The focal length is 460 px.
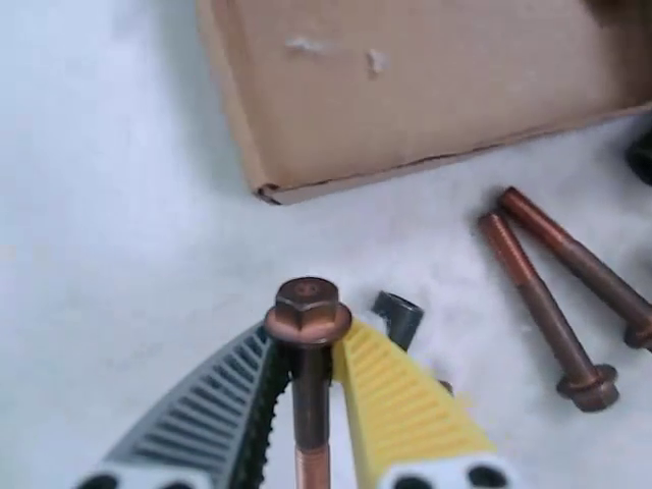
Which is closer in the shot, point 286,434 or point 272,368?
point 272,368

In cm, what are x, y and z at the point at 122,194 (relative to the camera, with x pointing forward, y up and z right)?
(18.8, 2.0, -8.3)

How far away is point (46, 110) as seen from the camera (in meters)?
0.191

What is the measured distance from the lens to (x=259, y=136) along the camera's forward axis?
17.5 centimetres

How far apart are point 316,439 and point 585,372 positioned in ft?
0.327

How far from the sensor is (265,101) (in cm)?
17.4

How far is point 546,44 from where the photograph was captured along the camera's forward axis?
169 mm

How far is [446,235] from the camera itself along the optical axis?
0.175 meters

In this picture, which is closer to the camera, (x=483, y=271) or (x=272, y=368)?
(x=272, y=368)

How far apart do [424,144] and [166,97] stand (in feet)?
0.343

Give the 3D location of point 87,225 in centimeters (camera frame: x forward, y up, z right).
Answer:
(18.9, 0.8, -9.8)

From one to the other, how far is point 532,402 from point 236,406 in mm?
127

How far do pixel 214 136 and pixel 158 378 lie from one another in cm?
10.0

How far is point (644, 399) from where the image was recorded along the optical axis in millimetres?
168

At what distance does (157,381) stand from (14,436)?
0.218ft

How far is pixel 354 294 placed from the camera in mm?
178

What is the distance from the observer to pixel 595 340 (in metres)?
0.170

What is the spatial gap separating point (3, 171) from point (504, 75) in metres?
0.205

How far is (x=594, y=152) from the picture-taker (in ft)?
0.559

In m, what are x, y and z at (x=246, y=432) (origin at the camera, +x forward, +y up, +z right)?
(0.084, -0.034, -0.014)

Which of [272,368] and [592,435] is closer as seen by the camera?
[272,368]
